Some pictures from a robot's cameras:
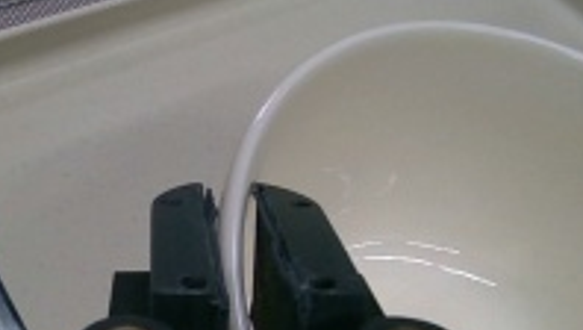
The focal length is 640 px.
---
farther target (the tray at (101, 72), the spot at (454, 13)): the spot at (454, 13)
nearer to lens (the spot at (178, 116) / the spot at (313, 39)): the spot at (178, 116)
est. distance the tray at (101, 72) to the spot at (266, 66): 5.6 centimetres
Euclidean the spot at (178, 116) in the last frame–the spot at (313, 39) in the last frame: 6.6 centimetres
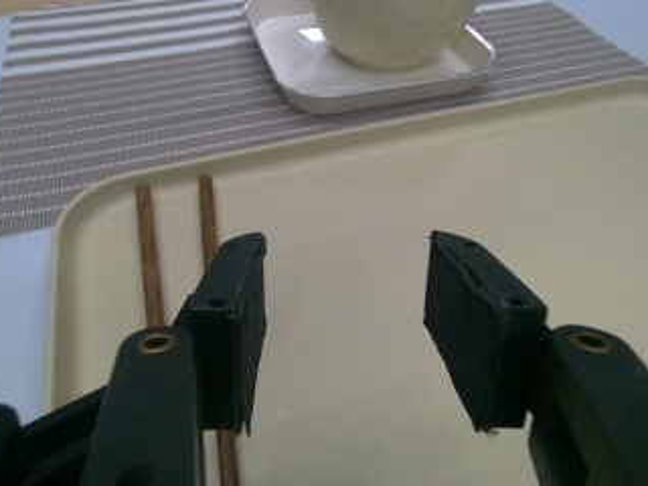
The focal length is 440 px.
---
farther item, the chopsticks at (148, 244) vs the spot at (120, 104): the spot at (120, 104)
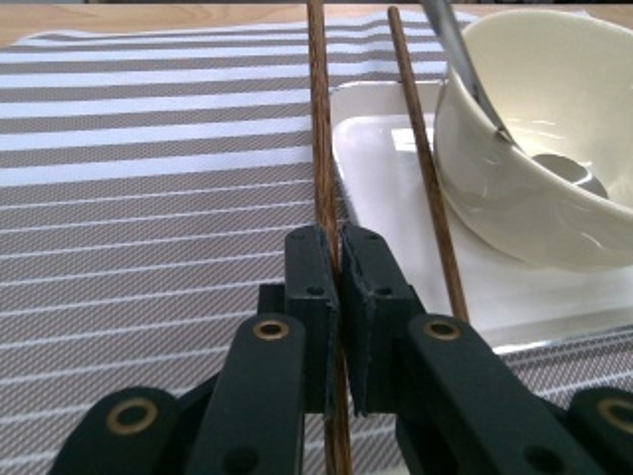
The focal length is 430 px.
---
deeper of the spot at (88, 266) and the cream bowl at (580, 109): the cream bowl at (580, 109)
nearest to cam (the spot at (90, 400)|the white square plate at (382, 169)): the spot at (90, 400)
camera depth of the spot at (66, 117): 20.9 centimetres
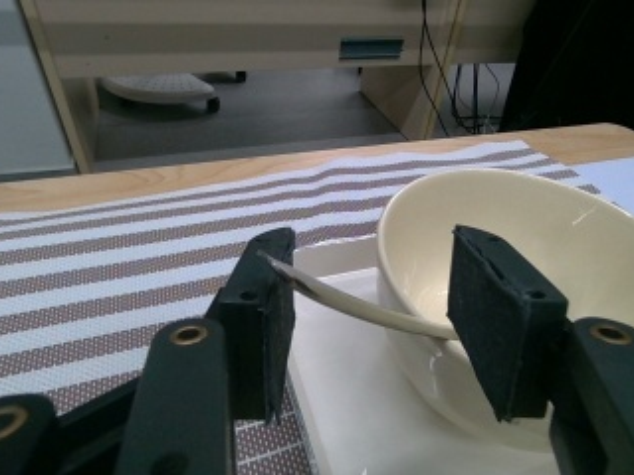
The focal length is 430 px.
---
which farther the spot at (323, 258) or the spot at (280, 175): the spot at (280, 175)
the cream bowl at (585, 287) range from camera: 19.2 centimetres
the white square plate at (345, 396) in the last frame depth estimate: 17.8 centimetres
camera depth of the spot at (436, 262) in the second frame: 10.0 centimetres
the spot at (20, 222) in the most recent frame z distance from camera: 25.8 centimetres
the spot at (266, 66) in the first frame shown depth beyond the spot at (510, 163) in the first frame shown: 6.7 centimetres
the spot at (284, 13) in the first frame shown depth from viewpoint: 23.7 centimetres
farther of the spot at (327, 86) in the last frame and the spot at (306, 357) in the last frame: the spot at (327, 86) in the last frame
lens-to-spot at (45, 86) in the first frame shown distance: 18.0 centimetres
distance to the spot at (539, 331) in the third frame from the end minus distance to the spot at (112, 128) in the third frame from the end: -18.3 centimetres
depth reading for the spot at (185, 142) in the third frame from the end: 25.2 centimetres
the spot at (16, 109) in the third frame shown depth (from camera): 20.8 centimetres
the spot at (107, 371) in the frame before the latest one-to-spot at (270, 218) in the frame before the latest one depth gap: 4.8 centimetres
